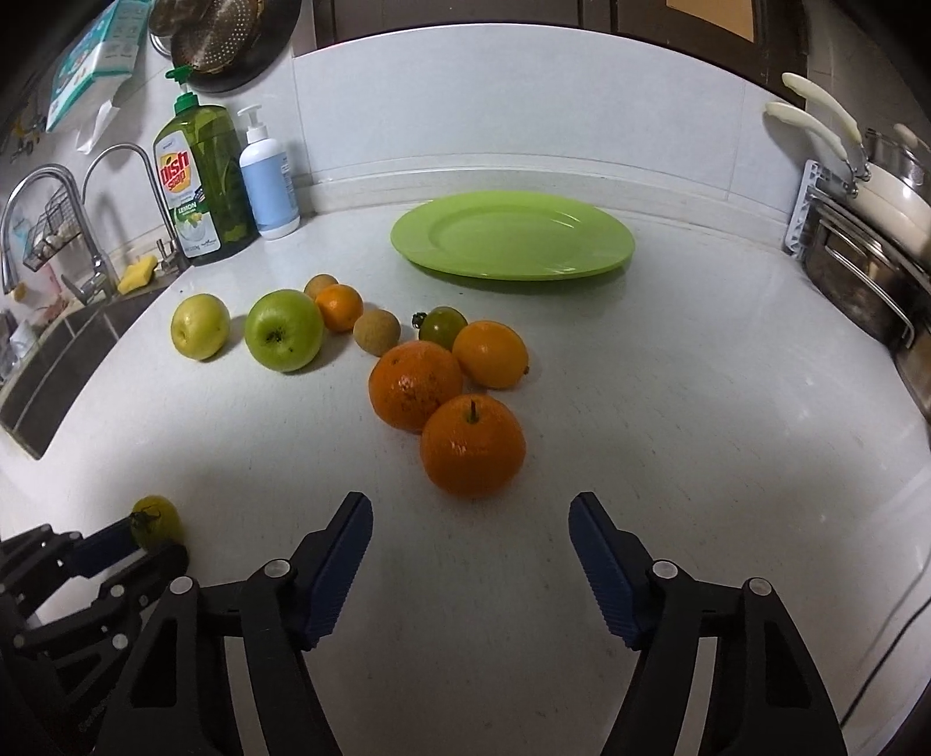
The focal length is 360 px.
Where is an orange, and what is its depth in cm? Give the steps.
Position in the image: (473, 447)
Opposite edges: (434, 484), (509, 410)
Size in pixels = sqrt((509 - 434)**2 + (484 - 410)**2) = 105 px
Actual size ~ 4.0 cm
Distance from the camera = focal length * actual size / size in pixels = 360 * 4.0 / 105 = 13.7 cm
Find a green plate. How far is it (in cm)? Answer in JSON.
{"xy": [476, 234], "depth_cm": 31.7}
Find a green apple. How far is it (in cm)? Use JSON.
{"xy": [285, 321], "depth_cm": 17.7}
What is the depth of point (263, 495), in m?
0.149
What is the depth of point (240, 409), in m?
0.187
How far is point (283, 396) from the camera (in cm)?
19.2
